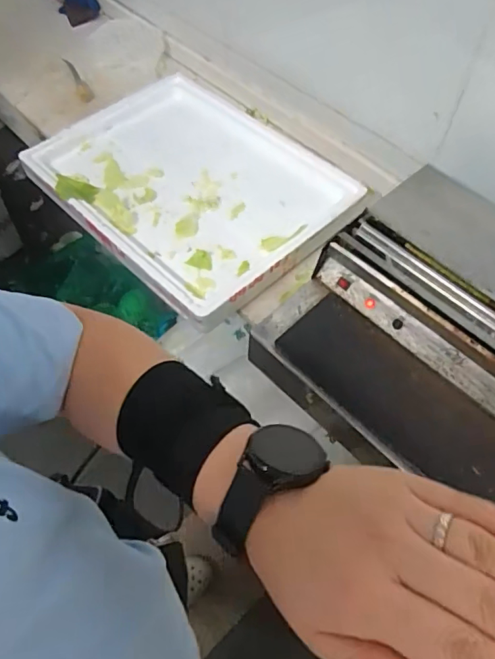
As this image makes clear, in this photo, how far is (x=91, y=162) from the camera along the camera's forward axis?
1077 millimetres

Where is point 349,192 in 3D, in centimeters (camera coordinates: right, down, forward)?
(20.0, -26.9, 98.5)

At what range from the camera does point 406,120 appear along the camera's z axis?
991 millimetres

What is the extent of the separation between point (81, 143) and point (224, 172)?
1.068 ft

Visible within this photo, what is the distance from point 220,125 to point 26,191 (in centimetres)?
125.7

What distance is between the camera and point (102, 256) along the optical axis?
1.90 meters

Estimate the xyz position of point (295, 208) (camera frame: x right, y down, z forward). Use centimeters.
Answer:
(9.5, -23.9, 98.7)

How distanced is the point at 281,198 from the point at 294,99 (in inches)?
10.74

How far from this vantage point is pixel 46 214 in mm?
2123

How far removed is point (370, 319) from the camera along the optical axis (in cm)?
76.6

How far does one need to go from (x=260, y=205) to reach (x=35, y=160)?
1.596ft

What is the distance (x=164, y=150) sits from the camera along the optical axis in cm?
109.6

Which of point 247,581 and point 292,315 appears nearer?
point 292,315

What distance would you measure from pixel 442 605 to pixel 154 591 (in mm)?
273

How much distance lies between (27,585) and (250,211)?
84.0 centimetres

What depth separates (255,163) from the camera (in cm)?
105.1

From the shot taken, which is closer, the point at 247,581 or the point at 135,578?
the point at 135,578

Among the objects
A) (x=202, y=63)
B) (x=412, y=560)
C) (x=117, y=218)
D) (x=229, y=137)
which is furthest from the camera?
(x=202, y=63)

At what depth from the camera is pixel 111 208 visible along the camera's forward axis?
101.0 cm

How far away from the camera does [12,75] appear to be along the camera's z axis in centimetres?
132.0

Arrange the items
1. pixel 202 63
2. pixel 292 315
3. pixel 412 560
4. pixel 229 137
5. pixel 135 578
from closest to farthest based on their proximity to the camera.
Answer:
pixel 412 560 → pixel 135 578 → pixel 292 315 → pixel 229 137 → pixel 202 63

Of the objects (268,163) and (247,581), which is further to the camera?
(247,581)

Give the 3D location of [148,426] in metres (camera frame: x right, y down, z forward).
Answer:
(-0.066, 0.065, 0.334)
